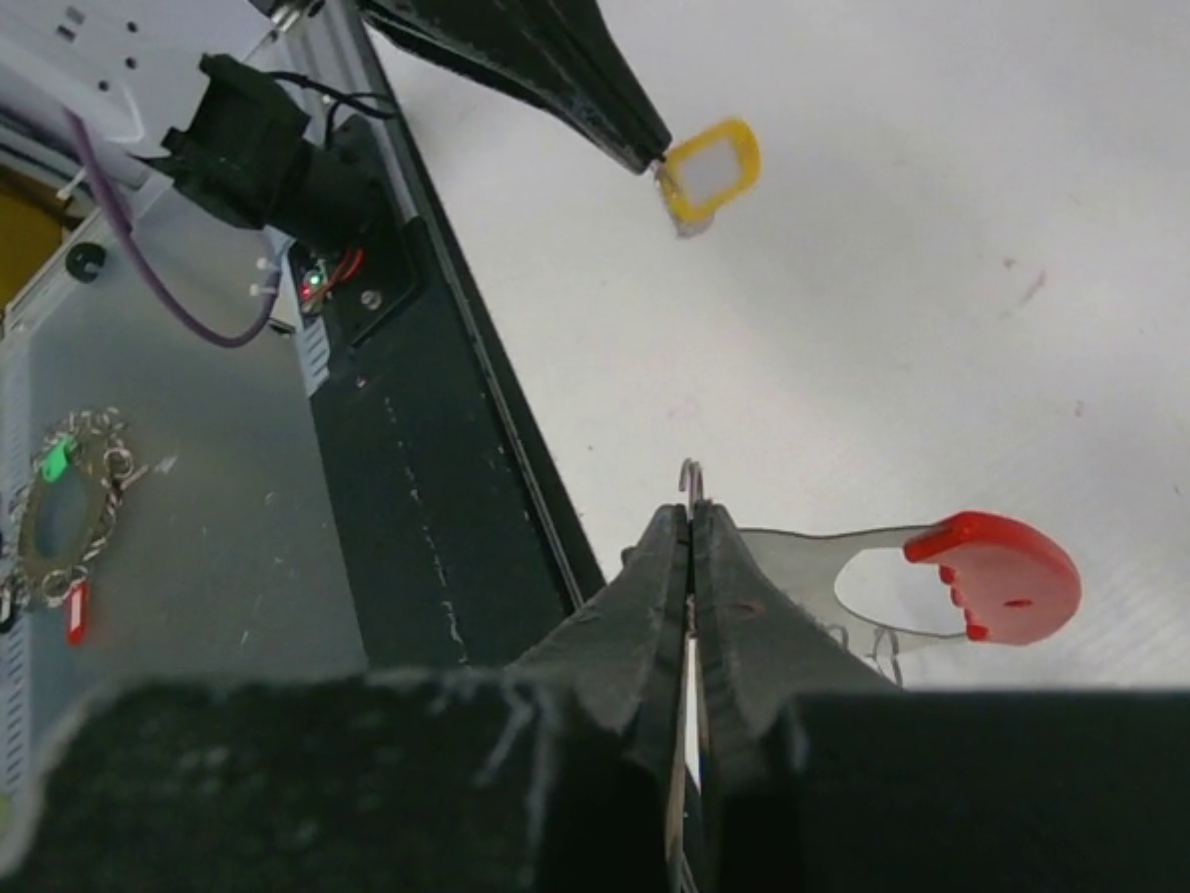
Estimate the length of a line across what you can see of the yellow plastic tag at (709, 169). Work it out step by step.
Physical span ≈ 2.0 cm
Edges: (693, 139), (727, 202)
Span in pixels = √((727 - 693)² + (202 - 139)²) = 72 px
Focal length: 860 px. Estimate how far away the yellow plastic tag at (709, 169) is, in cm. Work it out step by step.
Depth = focal length × physical span / span in pixels = 860 × 2.0 / 72 = 23.9 cm
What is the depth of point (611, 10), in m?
0.546
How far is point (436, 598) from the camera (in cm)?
46.7
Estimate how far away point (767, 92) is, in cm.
46.1
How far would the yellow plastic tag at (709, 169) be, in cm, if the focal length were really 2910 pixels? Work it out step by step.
Depth = focal length × physical span / span in pixels = 2910 × 2.0 / 72 = 80.8 cm
